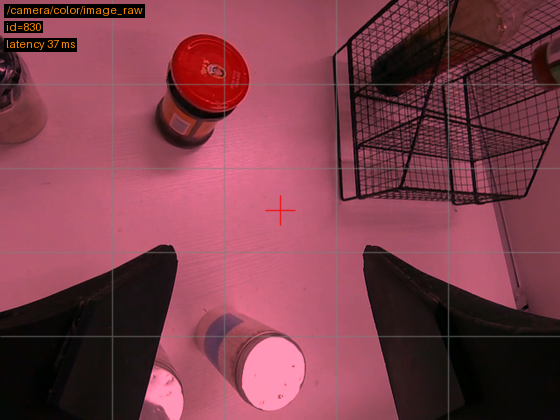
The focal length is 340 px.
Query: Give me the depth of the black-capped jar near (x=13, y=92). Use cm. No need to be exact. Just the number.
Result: 25
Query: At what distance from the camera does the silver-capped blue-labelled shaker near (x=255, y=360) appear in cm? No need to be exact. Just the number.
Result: 26
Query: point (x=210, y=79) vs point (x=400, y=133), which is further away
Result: point (x=400, y=133)
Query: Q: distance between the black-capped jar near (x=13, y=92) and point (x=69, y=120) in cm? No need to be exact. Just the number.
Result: 10
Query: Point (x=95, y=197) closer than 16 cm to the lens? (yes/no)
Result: No
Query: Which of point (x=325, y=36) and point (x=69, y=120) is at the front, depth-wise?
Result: point (x=69, y=120)
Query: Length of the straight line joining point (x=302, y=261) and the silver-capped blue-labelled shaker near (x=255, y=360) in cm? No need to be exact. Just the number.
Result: 21
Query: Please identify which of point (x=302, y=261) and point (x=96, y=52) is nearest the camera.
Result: point (x=96, y=52)
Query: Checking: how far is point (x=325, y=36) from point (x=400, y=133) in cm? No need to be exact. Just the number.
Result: 19
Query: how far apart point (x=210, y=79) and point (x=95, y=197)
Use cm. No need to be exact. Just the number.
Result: 18
